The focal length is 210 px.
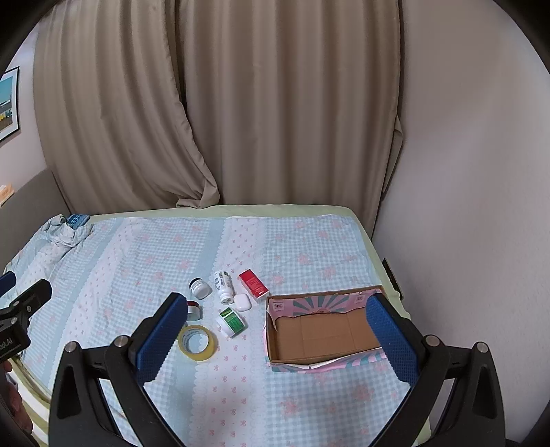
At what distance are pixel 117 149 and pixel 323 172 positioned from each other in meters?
1.06

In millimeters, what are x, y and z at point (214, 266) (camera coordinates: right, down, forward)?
(-213, 112, 701)

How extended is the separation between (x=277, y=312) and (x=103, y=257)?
799 mm

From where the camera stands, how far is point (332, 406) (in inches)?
13.65

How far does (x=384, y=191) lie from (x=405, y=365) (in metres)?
1.01

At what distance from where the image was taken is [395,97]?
2.010ft

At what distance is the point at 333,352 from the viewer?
0.46 metres

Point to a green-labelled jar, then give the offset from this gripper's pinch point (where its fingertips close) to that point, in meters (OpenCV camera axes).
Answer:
(231, 322), offset (-0.114, 0.187, 0.364)

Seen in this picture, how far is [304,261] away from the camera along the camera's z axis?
70.7 cm

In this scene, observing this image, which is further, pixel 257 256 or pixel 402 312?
pixel 257 256

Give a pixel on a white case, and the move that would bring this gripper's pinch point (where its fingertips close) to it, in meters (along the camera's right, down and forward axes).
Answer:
(241,303), offset (-0.101, 0.165, 0.458)

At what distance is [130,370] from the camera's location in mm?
49

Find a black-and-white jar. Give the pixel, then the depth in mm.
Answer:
(199,287), 589 mm

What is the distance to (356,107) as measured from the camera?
72.6 centimetres

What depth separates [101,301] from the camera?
1.785ft

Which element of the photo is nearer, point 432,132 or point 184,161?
point 432,132

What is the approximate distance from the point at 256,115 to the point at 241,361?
0.89m

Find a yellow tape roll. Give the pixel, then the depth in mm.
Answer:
[198,343], 488 mm

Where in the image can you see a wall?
[464, 206]

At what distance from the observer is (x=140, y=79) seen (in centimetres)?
58.8

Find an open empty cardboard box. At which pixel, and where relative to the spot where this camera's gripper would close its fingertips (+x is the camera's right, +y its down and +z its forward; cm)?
(320,332), offset (11.6, 22.5, 38.0)

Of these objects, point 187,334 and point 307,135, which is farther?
point 307,135

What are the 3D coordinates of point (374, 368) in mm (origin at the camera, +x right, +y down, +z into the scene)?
(246, 338, 409)
